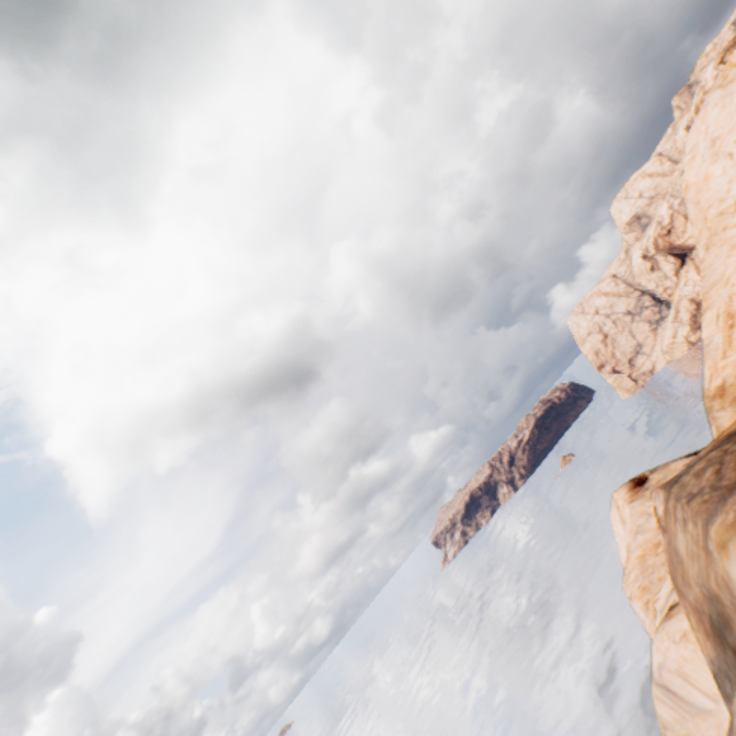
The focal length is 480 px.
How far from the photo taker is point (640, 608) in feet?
62.7

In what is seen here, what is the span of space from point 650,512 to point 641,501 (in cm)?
157

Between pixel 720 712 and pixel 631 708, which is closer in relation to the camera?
pixel 720 712

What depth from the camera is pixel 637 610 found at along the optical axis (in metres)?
19.4

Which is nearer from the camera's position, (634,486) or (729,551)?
(729,551)

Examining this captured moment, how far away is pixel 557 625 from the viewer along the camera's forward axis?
260 ft

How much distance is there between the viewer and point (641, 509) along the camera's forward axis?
22449 millimetres

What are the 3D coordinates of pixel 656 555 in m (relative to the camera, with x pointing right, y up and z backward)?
(10.73, -6.85, -19.58)

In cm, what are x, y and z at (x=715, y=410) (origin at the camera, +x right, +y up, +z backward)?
(950, -104, -1413)

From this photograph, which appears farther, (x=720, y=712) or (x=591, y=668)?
(x=591, y=668)

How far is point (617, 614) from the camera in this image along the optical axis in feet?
216

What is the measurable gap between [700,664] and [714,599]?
6384mm

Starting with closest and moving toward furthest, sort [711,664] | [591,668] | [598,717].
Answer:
[711,664]
[598,717]
[591,668]

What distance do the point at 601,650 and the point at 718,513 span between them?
222 feet

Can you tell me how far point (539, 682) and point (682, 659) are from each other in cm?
7012

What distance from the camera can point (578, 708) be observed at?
58921mm

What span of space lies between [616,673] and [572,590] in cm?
2711

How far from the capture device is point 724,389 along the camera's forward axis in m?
14.0

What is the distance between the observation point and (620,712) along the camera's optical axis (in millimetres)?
52189

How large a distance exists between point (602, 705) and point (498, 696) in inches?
1120

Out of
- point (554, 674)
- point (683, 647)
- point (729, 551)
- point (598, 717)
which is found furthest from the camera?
point (554, 674)

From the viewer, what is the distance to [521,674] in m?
77.8

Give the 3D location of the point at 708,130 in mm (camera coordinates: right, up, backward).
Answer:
(10881, 7792, -15708)
